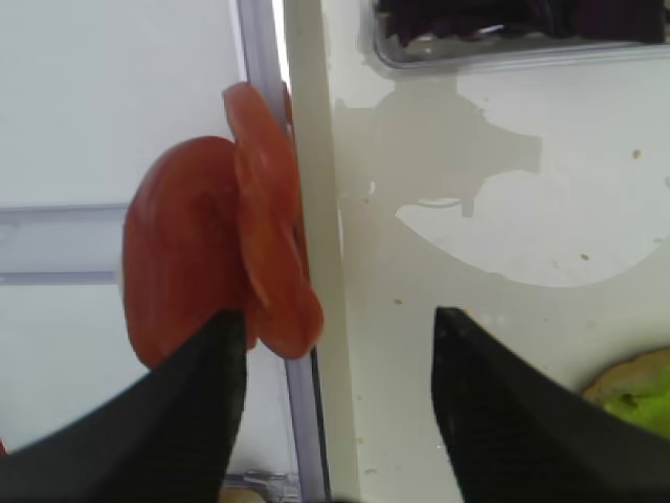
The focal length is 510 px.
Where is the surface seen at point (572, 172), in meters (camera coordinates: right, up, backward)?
(0.083, 0.019, -0.181)

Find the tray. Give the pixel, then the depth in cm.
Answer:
[523,23], 14.1 cm

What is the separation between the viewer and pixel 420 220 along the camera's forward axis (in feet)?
0.640

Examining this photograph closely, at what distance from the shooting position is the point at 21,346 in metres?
0.246

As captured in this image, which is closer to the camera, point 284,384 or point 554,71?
point 554,71

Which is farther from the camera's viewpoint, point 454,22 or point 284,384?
point 284,384

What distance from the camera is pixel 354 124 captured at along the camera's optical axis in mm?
187

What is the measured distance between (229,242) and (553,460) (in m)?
0.125

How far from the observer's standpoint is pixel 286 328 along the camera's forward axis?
162 millimetres

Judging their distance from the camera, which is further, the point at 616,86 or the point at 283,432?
the point at 283,432

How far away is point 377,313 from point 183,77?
0.390 feet

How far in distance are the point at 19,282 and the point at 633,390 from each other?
25.6cm

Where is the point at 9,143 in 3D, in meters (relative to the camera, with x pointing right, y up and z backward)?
(-0.133, 0.034, -0.211)

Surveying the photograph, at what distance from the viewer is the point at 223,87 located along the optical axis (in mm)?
190

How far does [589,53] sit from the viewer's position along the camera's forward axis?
0.168 metres

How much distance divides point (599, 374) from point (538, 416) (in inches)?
6.08

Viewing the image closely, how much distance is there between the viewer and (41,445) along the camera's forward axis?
6.6 cm

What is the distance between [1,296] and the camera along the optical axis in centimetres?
23.8
